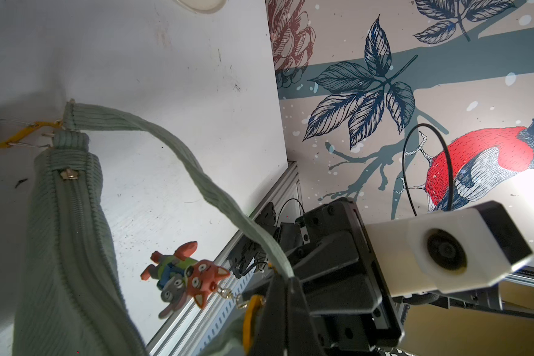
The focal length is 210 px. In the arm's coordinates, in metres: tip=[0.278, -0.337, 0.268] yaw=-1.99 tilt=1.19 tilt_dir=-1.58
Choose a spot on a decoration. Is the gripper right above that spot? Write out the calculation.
Decoration: pixel (184, 274)
Where the gripper would land: (45, 214)
Gap right in the image ≈ 0.006 m
Gap up in the image ≈ -0.017 m
Image right, in the arm's axes = (cos(yaw), sin(yaw)) = (cos(-1.99), sin(-1.99)) = (-0.407, -0.913)
Image up, in the arm's axes = (-sin(yaw), cos(yaw)) = (0.913, -0.407)
Move = gap right · image right + gap up · image up = 0.006 · (-0.407, -0.913) + (-0.017) · (0.913, -0.407) = (-0.018, 0.001) m
Goal = tip + move = (0.278, -0.337) + (-0.018, 0.001) = (0.260, -0.336) m
Distance to move = √((-0.018)² + 0.001²) = 0.018 m
Lined up (within 0.02 m)? 0.018 < 0.02, so yes
